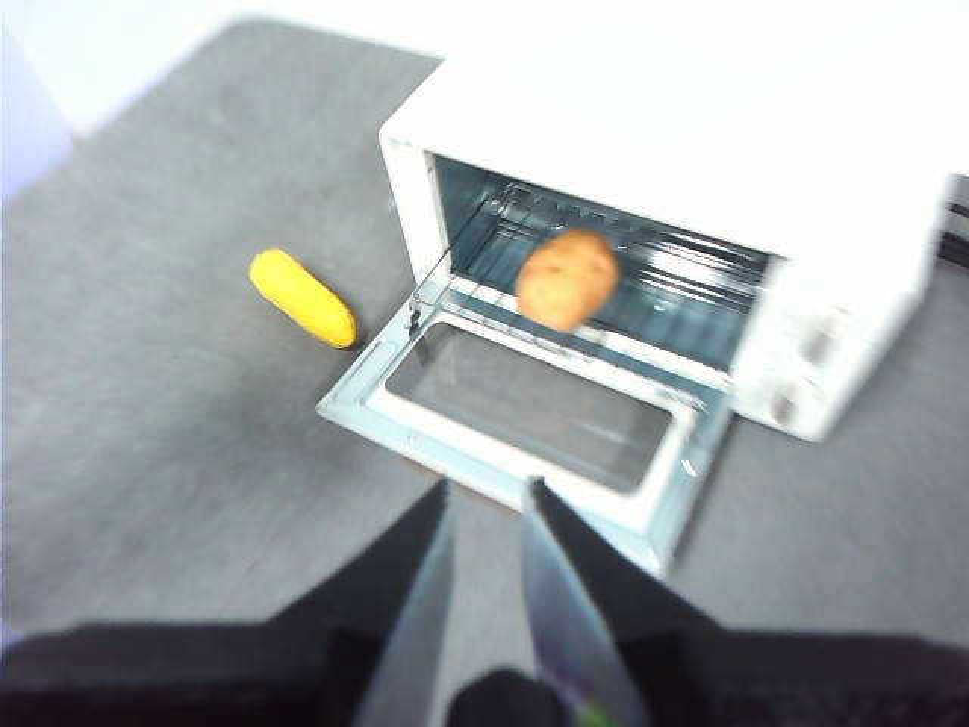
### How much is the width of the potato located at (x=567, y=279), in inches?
3.1 inches

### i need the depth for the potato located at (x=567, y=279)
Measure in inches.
19.0 inches

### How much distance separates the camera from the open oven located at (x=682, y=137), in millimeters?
454 millimeters

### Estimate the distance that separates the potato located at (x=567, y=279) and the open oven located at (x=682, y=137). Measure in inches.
4.7 inches

